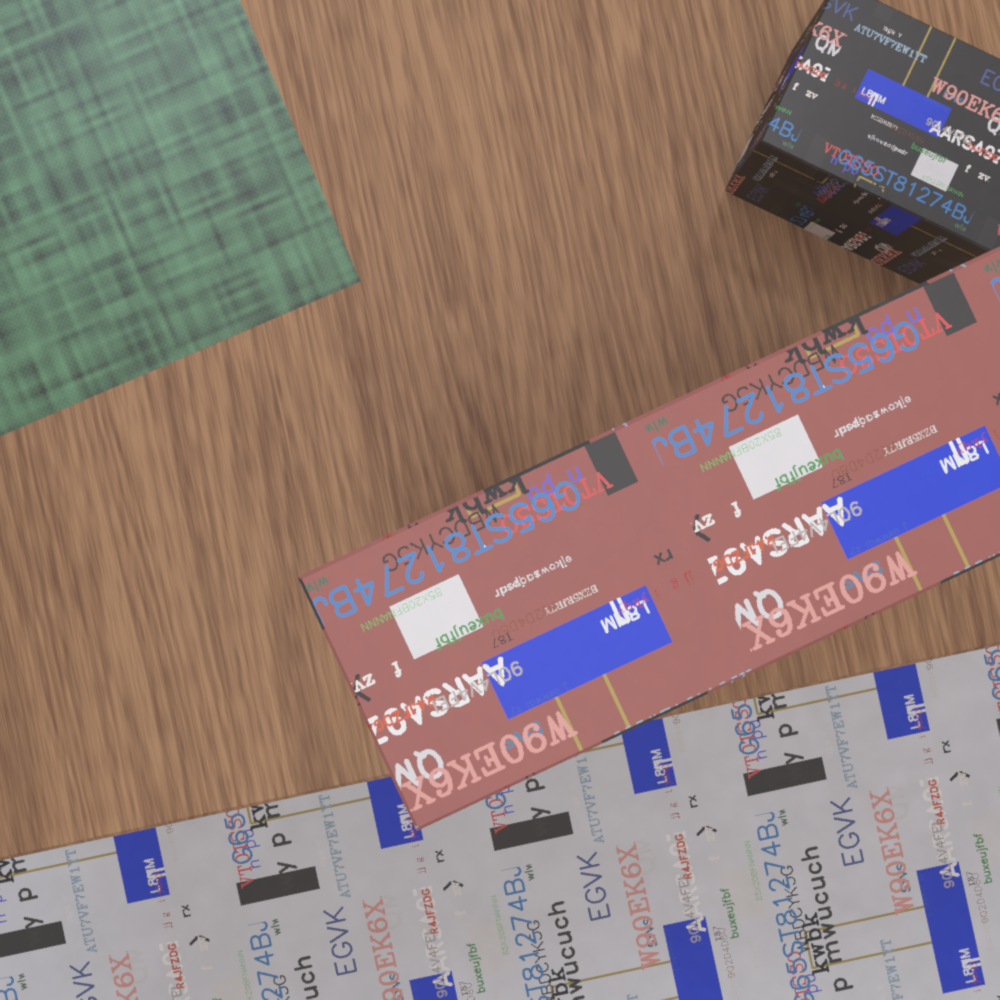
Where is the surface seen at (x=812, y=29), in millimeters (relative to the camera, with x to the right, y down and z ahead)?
(124, -187, 412)

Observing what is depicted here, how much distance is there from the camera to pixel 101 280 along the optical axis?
47.2 cm

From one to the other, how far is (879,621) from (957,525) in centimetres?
27.7

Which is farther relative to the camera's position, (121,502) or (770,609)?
(121,502)

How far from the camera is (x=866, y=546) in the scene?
21.1cm

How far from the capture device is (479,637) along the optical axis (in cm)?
21.1

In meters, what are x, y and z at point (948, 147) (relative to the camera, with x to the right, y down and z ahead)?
(0.176, -0.138, 0.408)

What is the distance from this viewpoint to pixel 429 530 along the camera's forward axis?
21.1 centimetres

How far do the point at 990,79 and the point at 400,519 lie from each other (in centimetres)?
30.2

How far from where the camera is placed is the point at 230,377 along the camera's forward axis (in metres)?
0.47

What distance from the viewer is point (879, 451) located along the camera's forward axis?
0.21 metres

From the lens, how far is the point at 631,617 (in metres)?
0.21

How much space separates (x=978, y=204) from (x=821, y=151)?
65 mm

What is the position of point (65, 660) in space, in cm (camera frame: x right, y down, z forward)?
(-19.7, 7.3, 47.1)

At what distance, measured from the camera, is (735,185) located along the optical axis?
1.510 ft

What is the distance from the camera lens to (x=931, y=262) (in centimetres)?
44.3

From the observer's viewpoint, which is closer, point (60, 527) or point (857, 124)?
point (857, 124)

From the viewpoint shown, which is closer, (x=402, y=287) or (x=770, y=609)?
(x=770, y=609)

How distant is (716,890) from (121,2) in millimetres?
1106

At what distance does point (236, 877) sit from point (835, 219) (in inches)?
41.97

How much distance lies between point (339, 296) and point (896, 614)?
11.48 inches

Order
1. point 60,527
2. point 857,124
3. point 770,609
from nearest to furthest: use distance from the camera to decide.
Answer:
point 770,609 → point 857,124 → point 60,527

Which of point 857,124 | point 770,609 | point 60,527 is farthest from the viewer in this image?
point 60,527
